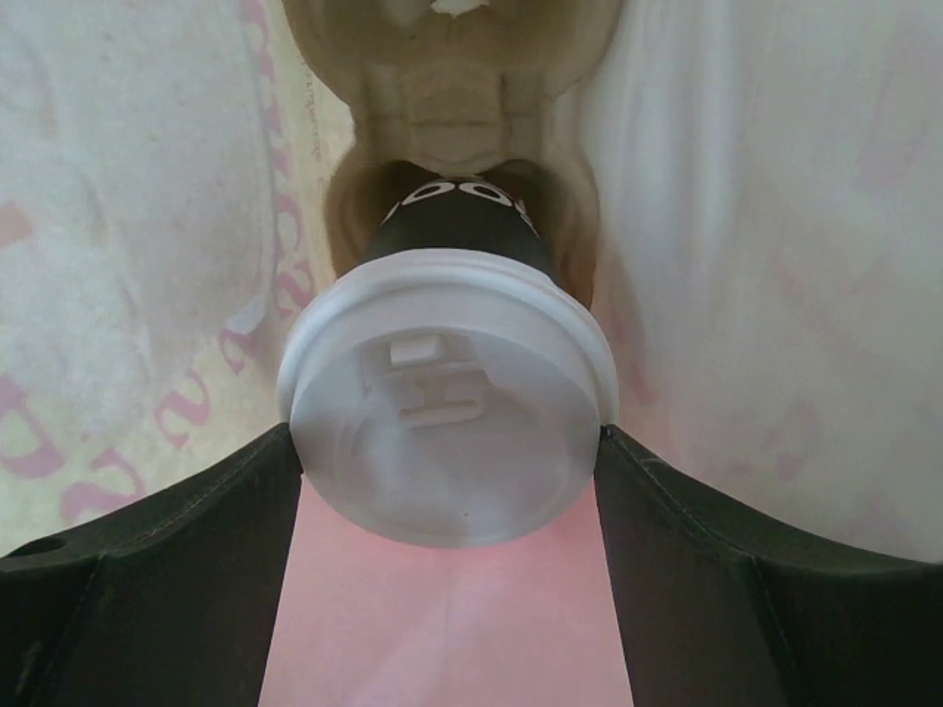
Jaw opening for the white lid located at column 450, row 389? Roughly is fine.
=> That'd be about 8 centimeters.
